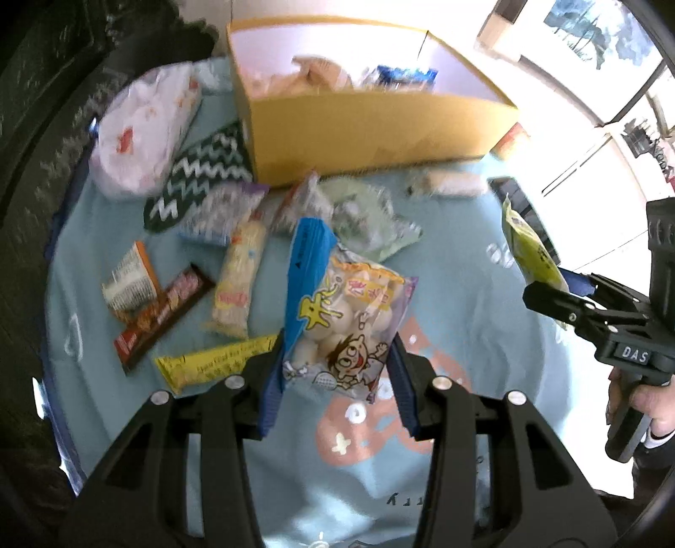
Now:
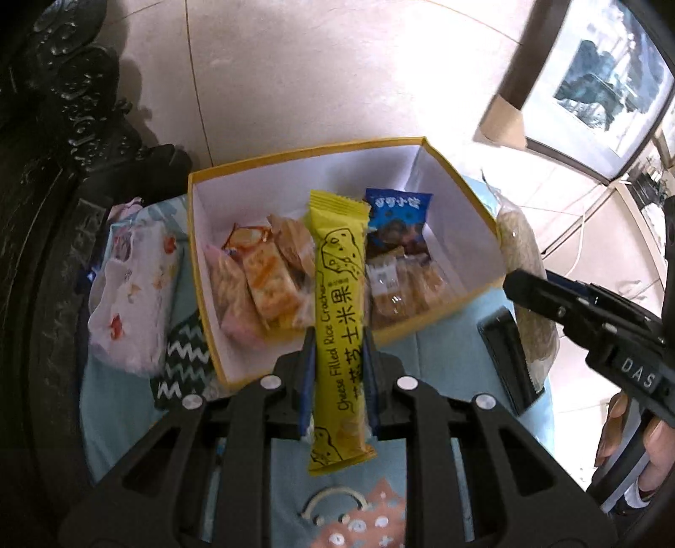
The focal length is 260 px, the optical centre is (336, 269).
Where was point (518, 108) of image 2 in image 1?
[510, 20]
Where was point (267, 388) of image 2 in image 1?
on the gripper
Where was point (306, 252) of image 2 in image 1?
[329, 72]
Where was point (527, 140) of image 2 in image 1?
[522, 57]
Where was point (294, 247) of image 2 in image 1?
[318, 66]
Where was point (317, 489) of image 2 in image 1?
hidden
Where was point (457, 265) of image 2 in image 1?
hidden
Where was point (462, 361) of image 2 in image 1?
[478, 204]
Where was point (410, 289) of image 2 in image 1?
hidden
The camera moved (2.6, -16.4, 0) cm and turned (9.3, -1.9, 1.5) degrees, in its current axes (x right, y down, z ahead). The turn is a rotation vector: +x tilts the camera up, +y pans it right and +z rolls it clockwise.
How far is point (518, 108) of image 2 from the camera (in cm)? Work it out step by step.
Match in image 1: (510, 20)
Lens distortion: too large to triangulate
Estimated depth ~ 28.0 cm
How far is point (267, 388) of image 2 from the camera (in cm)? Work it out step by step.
Match in image 1: it moves with the camera, so can't triangulate
Estimated depth ~ 7.6 cm
